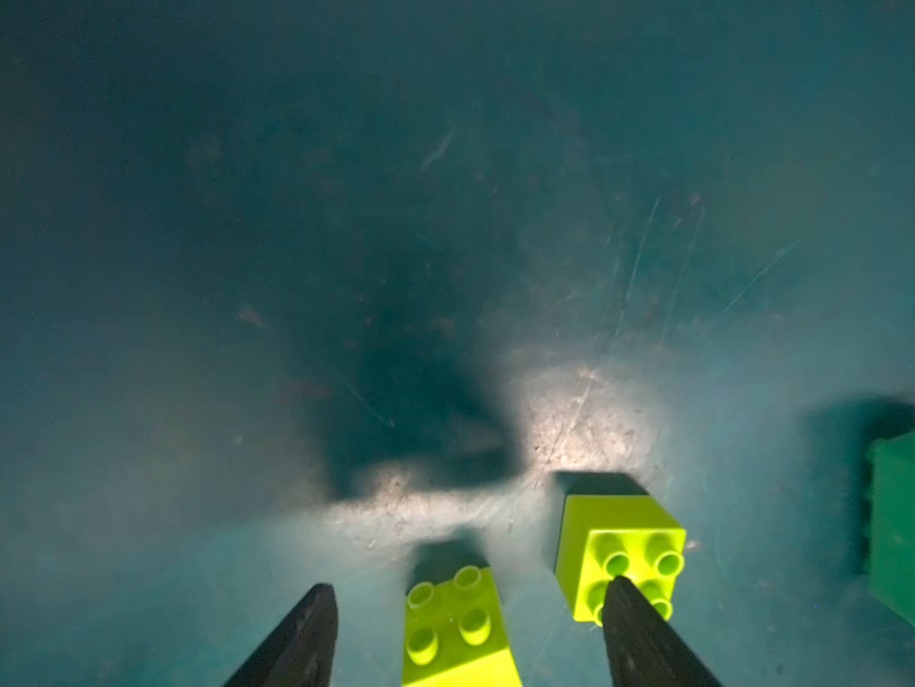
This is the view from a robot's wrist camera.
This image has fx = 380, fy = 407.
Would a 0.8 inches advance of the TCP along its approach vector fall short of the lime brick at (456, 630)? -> no
